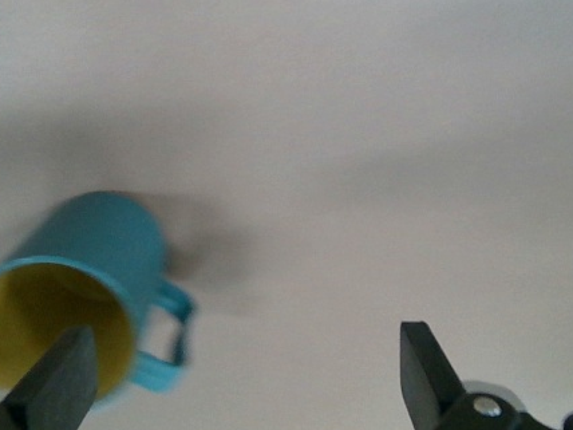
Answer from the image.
Any cup in view? Format: JSON
Answer: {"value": true}
